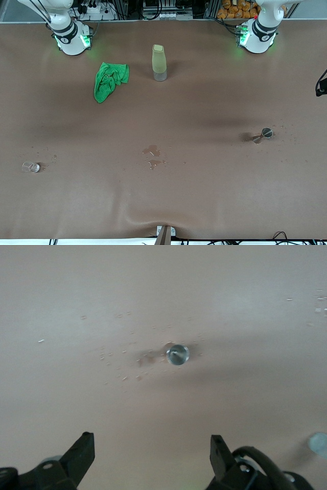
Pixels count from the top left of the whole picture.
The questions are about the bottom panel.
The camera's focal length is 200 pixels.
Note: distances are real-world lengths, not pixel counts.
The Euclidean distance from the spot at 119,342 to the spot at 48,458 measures 15.8 in.
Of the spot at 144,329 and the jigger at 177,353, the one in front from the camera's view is the jigger at 177,353.
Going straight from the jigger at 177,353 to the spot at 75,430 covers 14.8 in.
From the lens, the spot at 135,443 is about 23.6 in away.
